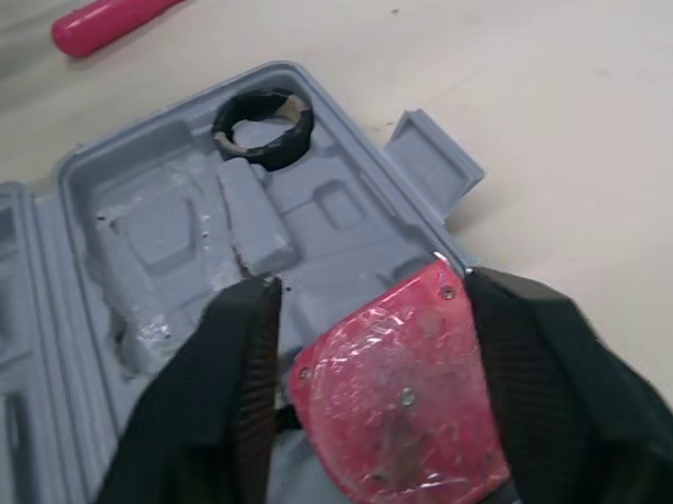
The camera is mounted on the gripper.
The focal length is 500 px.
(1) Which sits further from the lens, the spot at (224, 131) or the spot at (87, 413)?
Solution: spot at (224, 131)
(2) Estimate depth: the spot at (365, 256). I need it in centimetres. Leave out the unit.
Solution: 17.3
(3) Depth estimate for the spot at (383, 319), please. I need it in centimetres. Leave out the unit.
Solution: 14.8
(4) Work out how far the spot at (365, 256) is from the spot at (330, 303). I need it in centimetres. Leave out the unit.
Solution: 2.1
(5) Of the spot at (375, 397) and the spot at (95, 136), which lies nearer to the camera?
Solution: spot at (375, 397)
